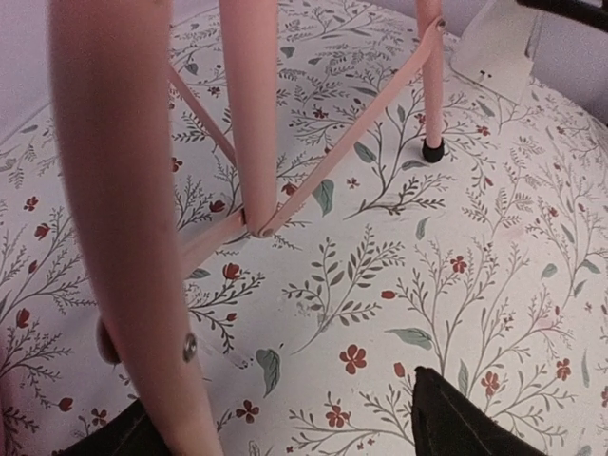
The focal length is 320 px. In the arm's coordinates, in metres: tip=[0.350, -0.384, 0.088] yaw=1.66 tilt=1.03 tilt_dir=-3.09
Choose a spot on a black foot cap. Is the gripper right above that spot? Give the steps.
Black foot cap: pixel (431, 156)
Where the gripper would land: (292, 399)
Error right in the image ≈ 0.118 m
Error up in the image ≈ 0.185 m
Image right, in the arm's axes = (cos(yaw), sin(yaw)) = (cos(1.66), sin(1.66)) = (-0.089, 0.996)
Image up, in the arm's axes = (-sin(yaw), cos(yaw)) = (-0.996, -0.089)
Move = error right × image right + error up × image up = 0.118 × (-0.089, 0.996) + 0.185 × (-0.996, -0.089) = (-0.195, 0.101) m
Goal = tip + move = (0.350, -0.384) + (-0.195, 0.101) = (0.155, -0.283) m
Length of the move = √((-0.195)² + 0.101²) = 0.220 m
Lined up (within 0.02 m)? 0.220 ≥ 0.02, so no
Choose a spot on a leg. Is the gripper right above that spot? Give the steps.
Leg: pixel (248, 19)
Where the gripper would land: (292, 399)
Error right in the image ≈ -0.022 m
Error up in the image ≈ 0.093 m
Image right, in the arm's axes = (cos(yaw), sin(yaw)) = (cos(1.66), sin(1.66)) = (-0.089, 0.996)
Image up, in the arm's axes = (-sin(yaw), cos(yaw)) = (-0.996, -0.089)
Move = error right × image right + error up × image up = -0.022 × (-0.089, 0.996) + 0.093 × (-0.996, -0.089) = (-0.091, -0.030) m
Goal = tip + move = (0.350, -0.384) + (-0.091, -0.030) = (0.259, -0.414) m
Length of the move = √((-0.091)² + (-0.030)²) = 0.096 m
Lined up (within 0.02 m)? 0.096 ≥ 0.02, so no
